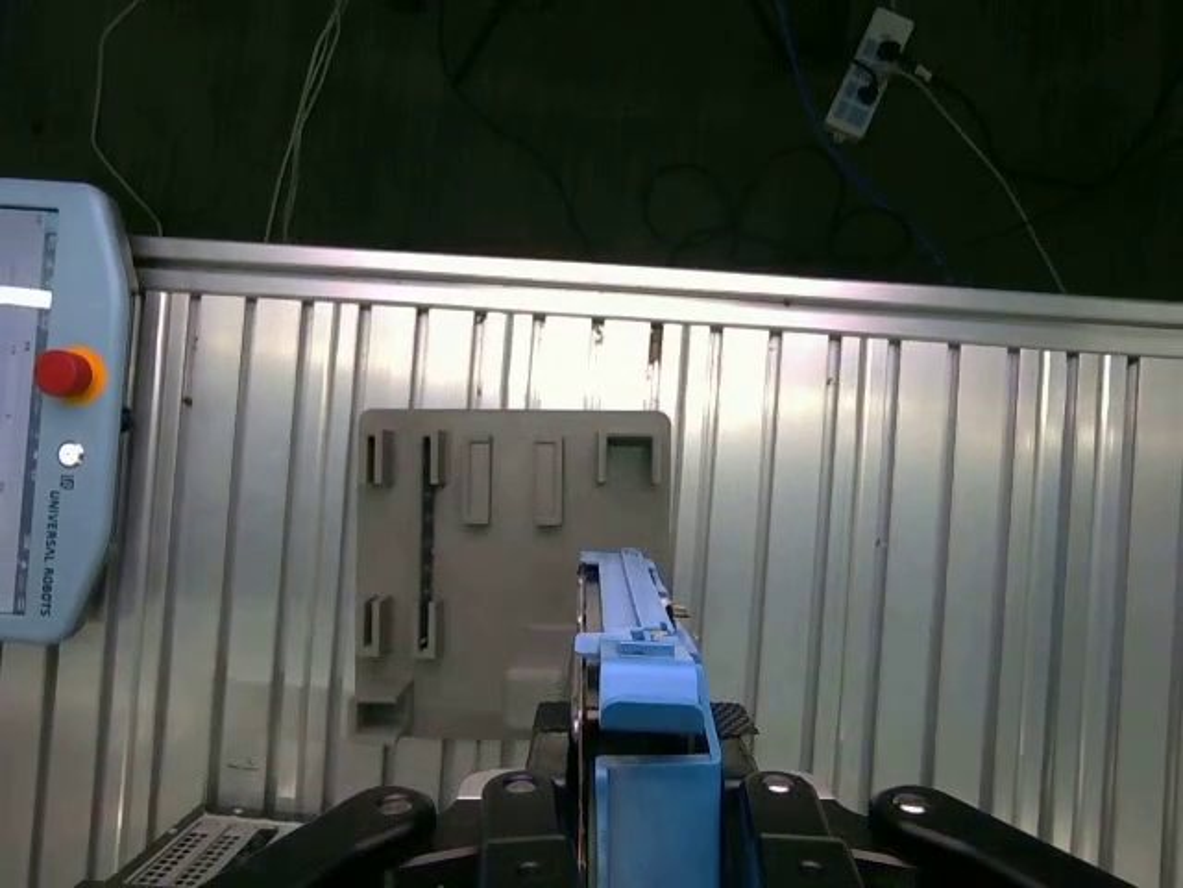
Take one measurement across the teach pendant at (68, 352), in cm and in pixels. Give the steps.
Physical size ~ 29.0 cm
Edges: (68, 184), (68, 635)
Size in the image = 635 - 184 = 451 px
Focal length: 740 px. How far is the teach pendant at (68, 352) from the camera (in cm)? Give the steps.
Distance = focal length * physical size / size in the image = 740 * 29.0 / 451 = 47.6 cm
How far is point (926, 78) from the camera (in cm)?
133.3
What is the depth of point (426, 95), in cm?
136.0
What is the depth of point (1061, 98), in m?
1.327
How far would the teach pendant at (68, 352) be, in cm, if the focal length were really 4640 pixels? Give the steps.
Distance = focal length * physical size / size in the image = 4640 * 29.0 / 451 = 298.4 cm
